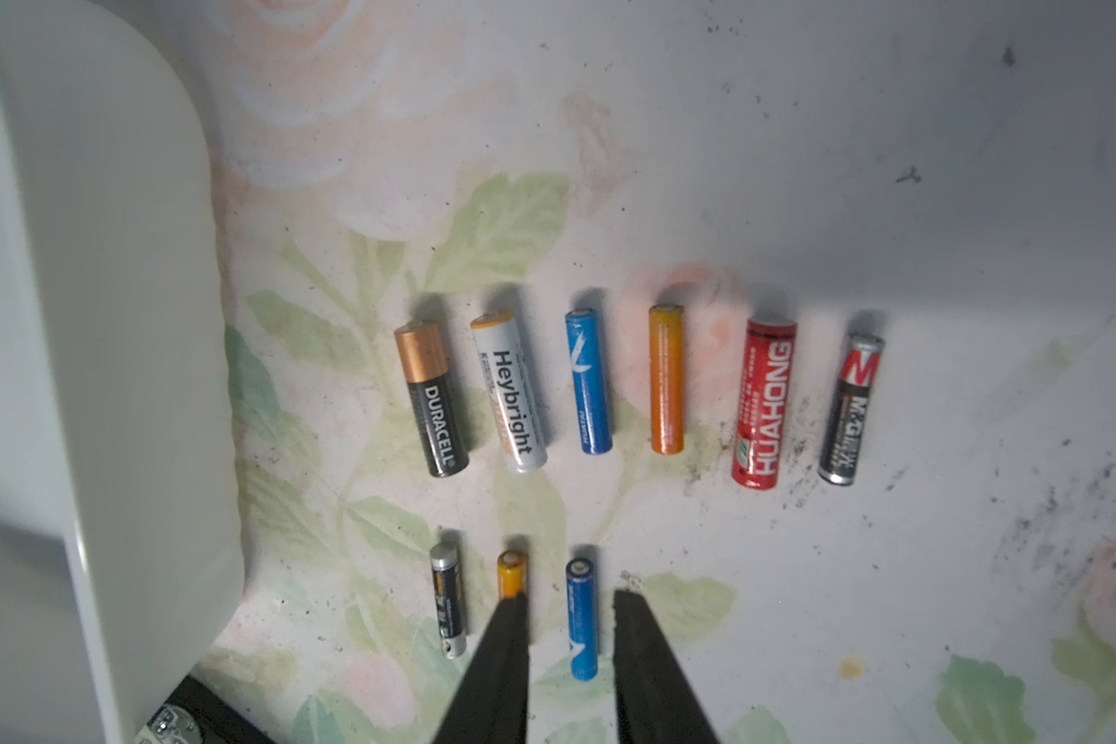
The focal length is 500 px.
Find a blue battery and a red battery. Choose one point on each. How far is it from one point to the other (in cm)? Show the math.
Blue battery: at (583, 327), depth ~ 14.9 cm
Red battery: at (769, 342), depth ~ 13.8 cm
Offset in the image plane ~ 5.1 cm
Depth offset = 14.9 - 13.8 = 1.1 cm
Straight-line distance = sqrt(offset in the image plane**2 + depth offset**2) = sqrt(5.1**2 + 1.1**2) = 5.2 cm
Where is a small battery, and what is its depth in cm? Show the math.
Location: (862, 355)
Edges: (833, 483), (865, 334)
Span in the image = sqrt((865 - 833)**2 + (483 - 334)**2) = 152 px
Real span ~ 4.3 cm
Distance = focal length * real span / span in the image = 500 * 4.3 / 152 = 14.1 cm
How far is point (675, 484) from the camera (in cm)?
16.7
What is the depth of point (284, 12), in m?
0.15
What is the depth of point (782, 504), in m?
0.16
